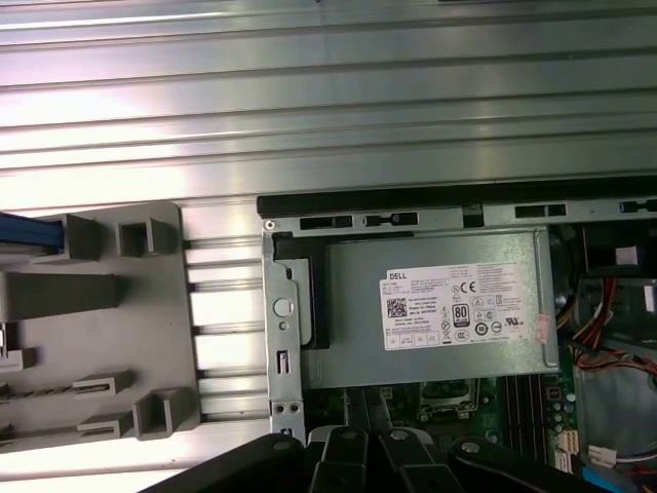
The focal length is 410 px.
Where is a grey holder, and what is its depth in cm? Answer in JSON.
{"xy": [103, 298], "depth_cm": 34.4}
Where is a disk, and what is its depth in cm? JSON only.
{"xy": [24, 233], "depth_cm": 29.2}
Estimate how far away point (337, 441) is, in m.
0.108
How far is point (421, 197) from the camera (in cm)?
21.0
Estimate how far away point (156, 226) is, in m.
0.343
